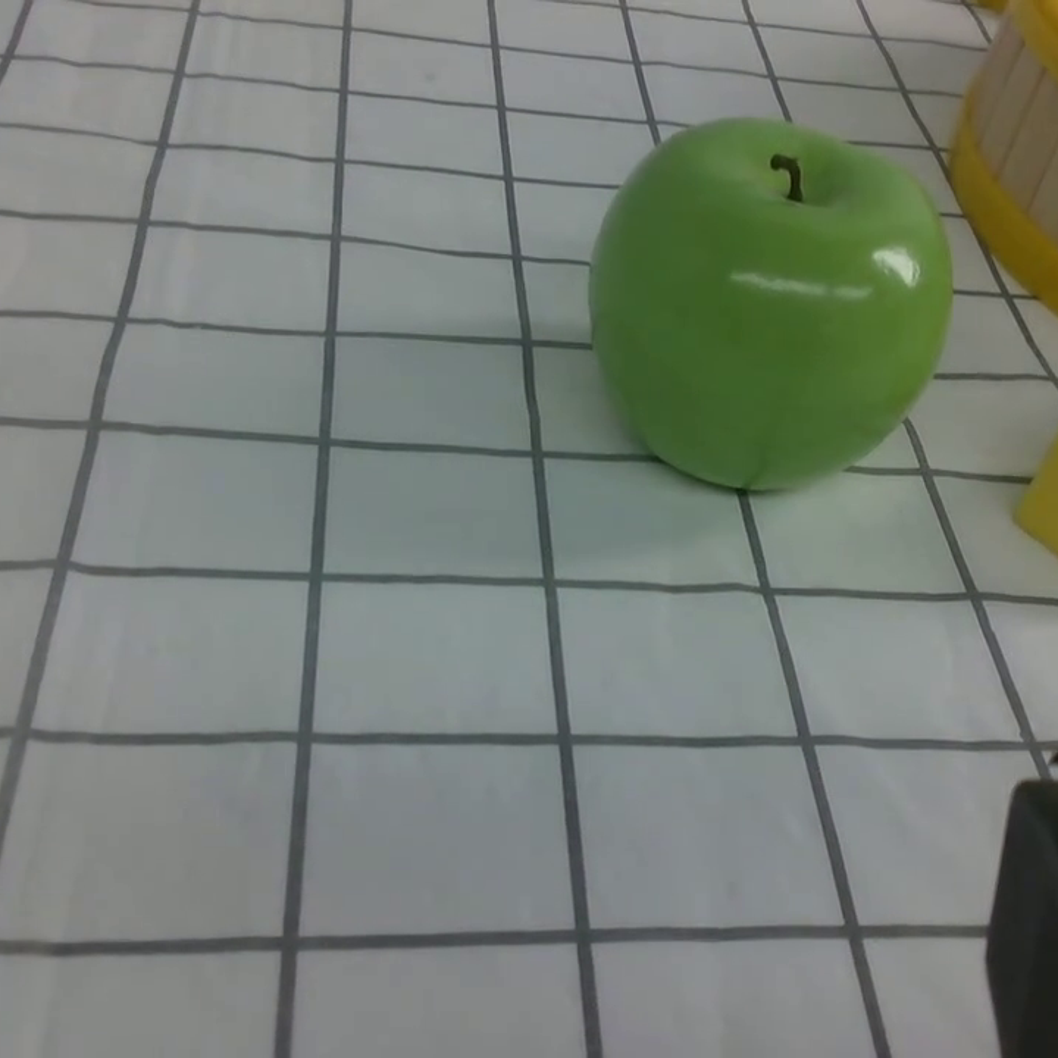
Prompt: Quick one: the green apple seen at [770, 259] narrower than 4 inches?
Options: Yes | No
Response: Yes

Prompt: Would moving the green apple seen at [770, 259] left or right bring it to the horizontal centre of the image?
Options: right | left
Response: left

